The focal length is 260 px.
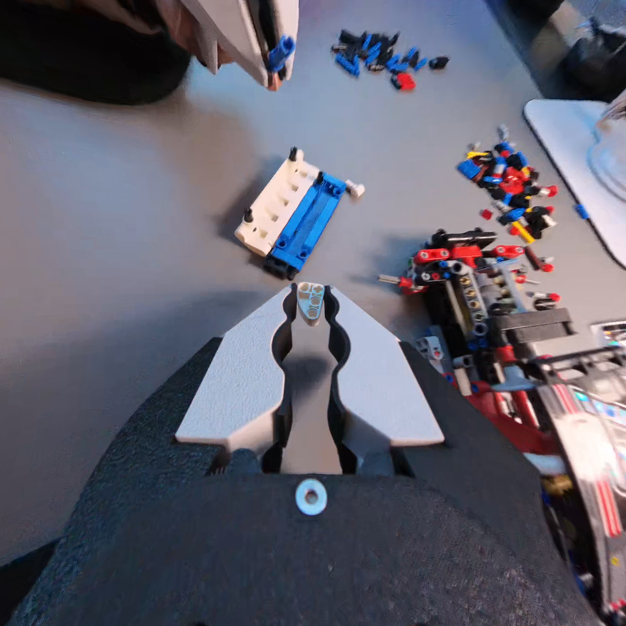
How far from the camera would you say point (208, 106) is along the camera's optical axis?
0.705 feet

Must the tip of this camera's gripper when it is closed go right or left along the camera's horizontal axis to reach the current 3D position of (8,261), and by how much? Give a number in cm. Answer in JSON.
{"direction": "left", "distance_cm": 17.5}

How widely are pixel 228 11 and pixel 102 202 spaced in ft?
0.45

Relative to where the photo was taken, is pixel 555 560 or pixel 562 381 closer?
pixel 555 560

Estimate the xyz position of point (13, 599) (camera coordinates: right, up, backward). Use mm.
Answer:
(-111, -106, -97)

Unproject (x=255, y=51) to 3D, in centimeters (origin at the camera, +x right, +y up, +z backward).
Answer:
(-2.2, 9.9, -9.9)

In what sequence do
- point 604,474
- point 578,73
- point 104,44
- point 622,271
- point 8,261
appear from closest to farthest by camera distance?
point 604,474
point 8,261
point 104,44
point 622,271
point 578,73

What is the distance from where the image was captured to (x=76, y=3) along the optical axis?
0.642 ft

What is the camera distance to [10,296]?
145mm

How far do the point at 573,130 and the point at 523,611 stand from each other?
45.7 cm

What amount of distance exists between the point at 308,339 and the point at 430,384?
0.328 feet

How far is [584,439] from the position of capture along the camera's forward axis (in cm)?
10.8

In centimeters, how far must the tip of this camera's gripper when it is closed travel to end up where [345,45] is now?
29.1

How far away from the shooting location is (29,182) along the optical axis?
6.58 inches

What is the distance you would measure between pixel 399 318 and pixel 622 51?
46.0 centimetres

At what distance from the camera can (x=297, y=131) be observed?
0.740 ft

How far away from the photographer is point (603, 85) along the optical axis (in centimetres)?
34.4

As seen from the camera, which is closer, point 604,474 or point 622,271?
point 604,474

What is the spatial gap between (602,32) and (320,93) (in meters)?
0.40

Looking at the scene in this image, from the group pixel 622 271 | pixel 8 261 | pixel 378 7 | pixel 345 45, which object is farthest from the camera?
pixel 378 7

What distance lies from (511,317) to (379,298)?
0.254 ft

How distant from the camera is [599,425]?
11.2 cm

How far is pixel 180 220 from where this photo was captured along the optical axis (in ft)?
0.59

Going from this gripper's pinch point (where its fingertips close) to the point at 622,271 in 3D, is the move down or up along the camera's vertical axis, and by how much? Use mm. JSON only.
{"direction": "up", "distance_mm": 25}

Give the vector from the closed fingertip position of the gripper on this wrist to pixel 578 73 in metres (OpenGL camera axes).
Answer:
(0.344, 0.295, -0.187)

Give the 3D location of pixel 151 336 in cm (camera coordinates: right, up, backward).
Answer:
(-9.4, -1.4, -15.3)

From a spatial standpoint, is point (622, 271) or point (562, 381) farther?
point (622, 271)
